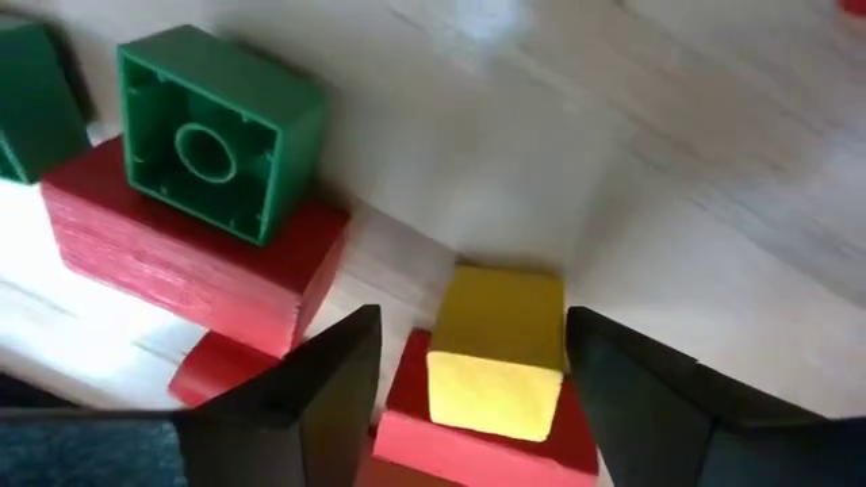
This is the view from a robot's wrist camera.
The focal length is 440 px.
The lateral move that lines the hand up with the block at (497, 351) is 0.3 cm right.
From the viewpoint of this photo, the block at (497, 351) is 9.4 cm away.
